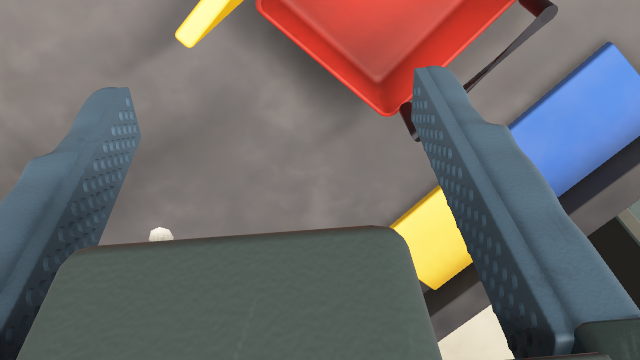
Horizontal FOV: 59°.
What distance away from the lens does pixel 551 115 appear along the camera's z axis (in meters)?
0.41

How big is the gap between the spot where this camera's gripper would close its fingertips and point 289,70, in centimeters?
22.3

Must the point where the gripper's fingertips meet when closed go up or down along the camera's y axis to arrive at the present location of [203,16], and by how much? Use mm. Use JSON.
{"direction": "up", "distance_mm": 36}

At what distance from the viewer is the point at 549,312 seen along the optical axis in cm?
8.4

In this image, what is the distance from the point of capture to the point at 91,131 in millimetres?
138

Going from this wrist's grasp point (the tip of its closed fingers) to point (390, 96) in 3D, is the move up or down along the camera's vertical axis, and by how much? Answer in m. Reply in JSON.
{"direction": "up", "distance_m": 0.031}

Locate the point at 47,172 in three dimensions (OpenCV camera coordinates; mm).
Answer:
(-59, -2, 122)

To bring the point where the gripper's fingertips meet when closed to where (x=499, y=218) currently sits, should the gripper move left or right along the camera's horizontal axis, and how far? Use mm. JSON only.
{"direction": "right", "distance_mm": 46}

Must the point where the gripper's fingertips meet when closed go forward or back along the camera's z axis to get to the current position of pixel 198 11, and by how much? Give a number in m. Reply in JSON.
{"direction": "forward", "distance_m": 0.035}

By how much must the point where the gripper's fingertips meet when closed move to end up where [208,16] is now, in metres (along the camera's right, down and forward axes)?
(-0.027, -0.036, 0.035)

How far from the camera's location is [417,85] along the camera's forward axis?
0.523 feet

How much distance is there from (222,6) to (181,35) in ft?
0.06

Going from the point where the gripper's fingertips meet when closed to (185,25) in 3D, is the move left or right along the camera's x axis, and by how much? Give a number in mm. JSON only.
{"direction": "left", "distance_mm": 35}

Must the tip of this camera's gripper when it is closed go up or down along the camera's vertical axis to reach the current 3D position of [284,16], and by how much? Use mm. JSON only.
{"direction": "up", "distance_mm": 74}

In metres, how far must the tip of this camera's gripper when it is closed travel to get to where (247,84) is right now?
0.23

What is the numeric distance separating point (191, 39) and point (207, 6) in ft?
0.04

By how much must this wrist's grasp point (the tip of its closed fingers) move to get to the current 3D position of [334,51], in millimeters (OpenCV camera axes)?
(23, -61, 200)

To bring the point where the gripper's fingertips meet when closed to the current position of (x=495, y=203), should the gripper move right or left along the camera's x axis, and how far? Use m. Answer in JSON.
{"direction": "right", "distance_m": 0.046}

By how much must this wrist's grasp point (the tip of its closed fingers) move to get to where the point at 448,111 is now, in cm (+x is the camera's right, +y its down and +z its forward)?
(4.5, 0.6, -2.8)
